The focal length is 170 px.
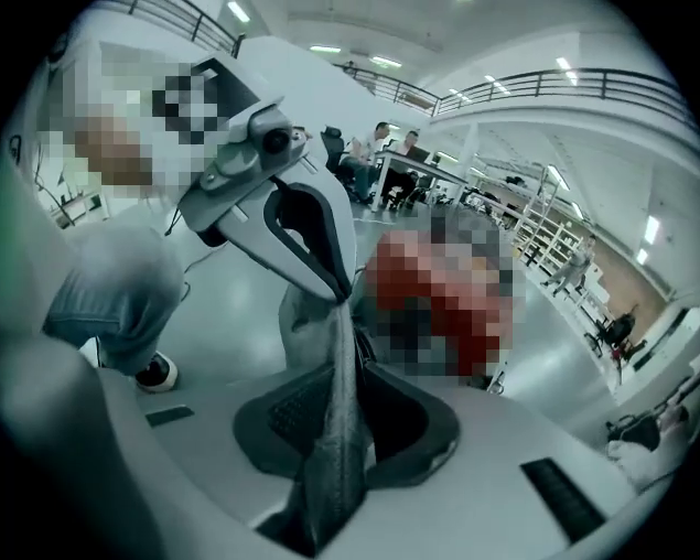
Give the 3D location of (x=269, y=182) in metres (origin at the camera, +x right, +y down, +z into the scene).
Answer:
(-0.056, -0.068, 0.100)

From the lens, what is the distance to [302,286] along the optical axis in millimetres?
112

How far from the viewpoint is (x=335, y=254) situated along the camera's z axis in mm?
126

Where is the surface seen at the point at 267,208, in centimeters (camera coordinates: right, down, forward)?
(-5.6, -4.8, 10.1)

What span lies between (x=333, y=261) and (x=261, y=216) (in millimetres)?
60

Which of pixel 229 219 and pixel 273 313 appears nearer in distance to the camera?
pixel 229 219

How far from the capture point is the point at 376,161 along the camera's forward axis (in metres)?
1.921

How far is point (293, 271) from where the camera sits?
0.108 metres

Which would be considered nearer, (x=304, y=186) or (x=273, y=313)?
(x=304, y=186)

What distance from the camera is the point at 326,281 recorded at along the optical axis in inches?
4.68

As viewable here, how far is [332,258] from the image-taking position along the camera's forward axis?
12.6 cm

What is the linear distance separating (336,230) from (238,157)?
0.087m

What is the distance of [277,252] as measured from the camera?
0.103 m

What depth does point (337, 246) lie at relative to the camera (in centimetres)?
12.5

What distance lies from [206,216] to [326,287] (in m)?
0.097
